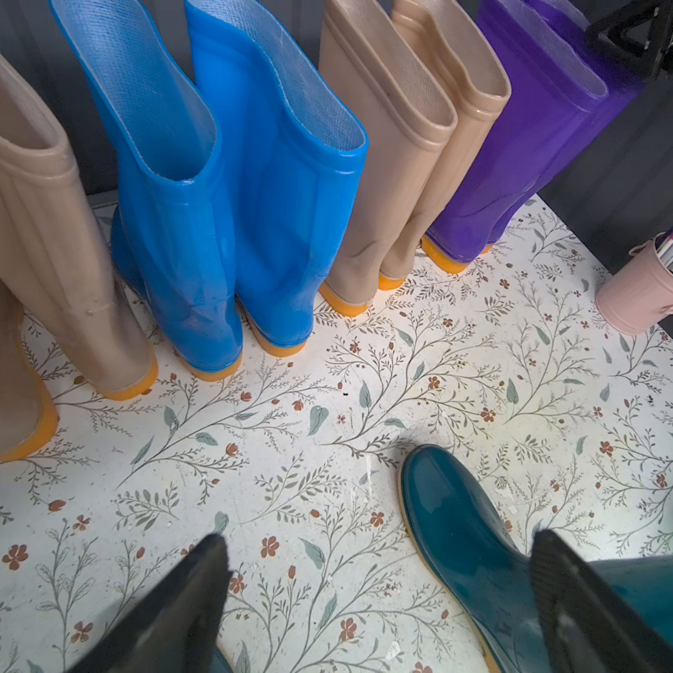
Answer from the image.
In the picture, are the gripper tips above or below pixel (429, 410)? Below.
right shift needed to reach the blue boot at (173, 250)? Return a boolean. False
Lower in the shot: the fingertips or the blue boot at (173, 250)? The fingertips.
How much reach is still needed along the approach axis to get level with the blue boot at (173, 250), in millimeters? About 158 millimeters.
